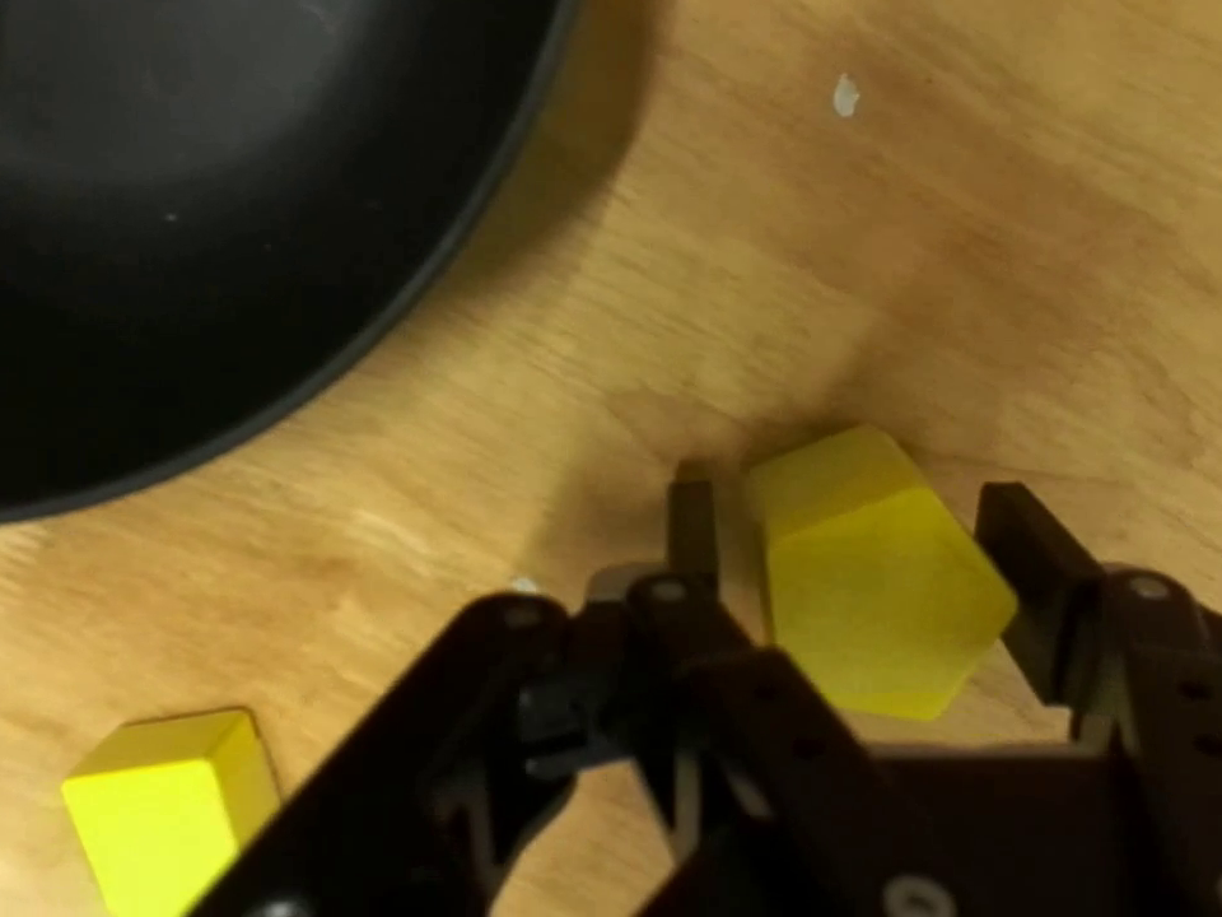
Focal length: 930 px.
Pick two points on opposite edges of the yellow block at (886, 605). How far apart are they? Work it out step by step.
Actual size ≈ 5.2 cm
Edge pixels: (767, 458), (958, 693)
Size in pixels = sqrt((958 - 767)^2 + (693 - 458)^2) = 303 px
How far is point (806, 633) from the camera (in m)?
0.145
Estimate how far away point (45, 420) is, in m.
0.123
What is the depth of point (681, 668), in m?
0.102
